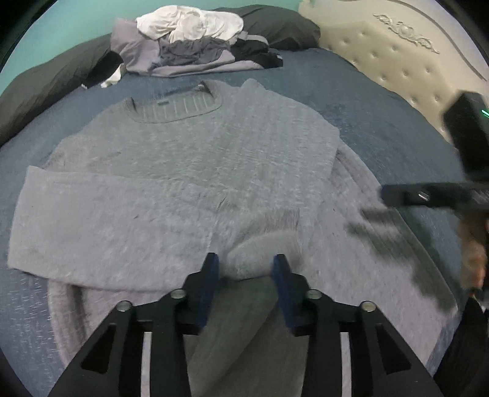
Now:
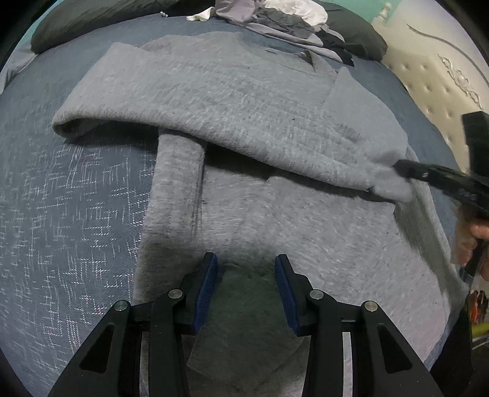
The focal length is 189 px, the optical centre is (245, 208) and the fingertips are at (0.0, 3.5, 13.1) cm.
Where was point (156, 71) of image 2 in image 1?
[48, 200]
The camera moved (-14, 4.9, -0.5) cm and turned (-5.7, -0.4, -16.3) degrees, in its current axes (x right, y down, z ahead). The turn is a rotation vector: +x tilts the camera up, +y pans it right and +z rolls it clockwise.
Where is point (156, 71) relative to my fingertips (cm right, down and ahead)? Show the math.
In image 1: (48, 200)
Lens distortion: too large to triangulate
Estimated depth ~ 13.7 cm
Right of the camera ~ -9.0 cm
Down from the camera ~ -13.7 cm
Offset = (right, down, depth) - fingertips = (-9.0, -13.7, 13.7) - (0.0, 3.5, 13.1) = (-9.0, -17.2, 0.6) cm
Is that point where the fingertips would close? no
